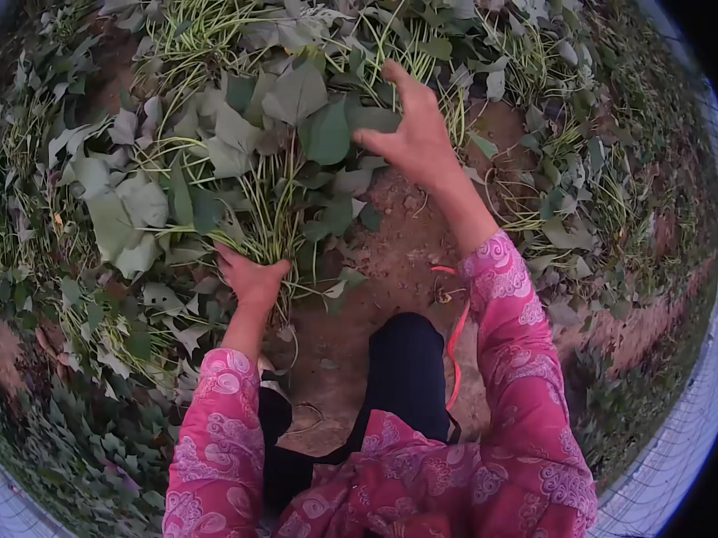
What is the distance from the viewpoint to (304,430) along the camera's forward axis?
0.673m

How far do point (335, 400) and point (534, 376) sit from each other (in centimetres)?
57.7

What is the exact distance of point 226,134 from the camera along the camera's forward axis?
11.57 inches

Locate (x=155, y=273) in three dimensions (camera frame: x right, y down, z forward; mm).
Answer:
(-377, 10, 415)

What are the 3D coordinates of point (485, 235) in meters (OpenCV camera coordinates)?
(0.134, -0.034, 0.267)

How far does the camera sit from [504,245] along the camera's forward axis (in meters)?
0.256

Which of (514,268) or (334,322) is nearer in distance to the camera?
(514,268)

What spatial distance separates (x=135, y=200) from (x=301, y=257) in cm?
27.9

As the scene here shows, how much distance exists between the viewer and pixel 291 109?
0.263 metres

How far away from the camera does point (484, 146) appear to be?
0.374 meters

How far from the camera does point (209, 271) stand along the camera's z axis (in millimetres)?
449

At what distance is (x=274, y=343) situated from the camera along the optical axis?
0.596 meters

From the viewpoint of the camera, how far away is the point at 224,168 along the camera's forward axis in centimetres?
31.5

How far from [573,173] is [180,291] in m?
0.916

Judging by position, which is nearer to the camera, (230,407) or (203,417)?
(203,417)

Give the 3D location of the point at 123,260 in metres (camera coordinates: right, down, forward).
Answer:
(-0.357, -0.013, 0.307)

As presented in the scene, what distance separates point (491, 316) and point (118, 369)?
2.325 ft

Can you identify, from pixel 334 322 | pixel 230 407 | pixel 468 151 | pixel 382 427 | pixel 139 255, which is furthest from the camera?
pixel 334 322

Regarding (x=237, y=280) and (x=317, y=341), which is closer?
(x=237, y=280)

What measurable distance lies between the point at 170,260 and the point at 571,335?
3.602ft

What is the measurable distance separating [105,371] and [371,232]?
72.4cm

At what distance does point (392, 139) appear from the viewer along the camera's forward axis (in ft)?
0.834

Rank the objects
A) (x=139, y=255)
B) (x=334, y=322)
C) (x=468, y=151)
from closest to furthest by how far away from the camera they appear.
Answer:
(x=139, y=255) → (x=468, y=151) → (x=334, y=322)
